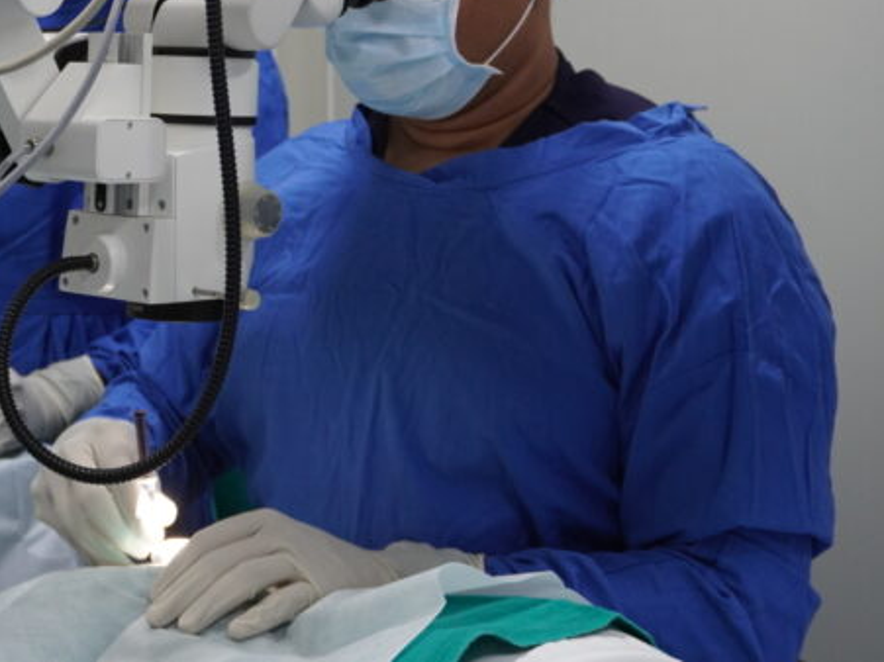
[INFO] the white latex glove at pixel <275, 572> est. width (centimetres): 9
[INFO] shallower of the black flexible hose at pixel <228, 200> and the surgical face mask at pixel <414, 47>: black flexible hose
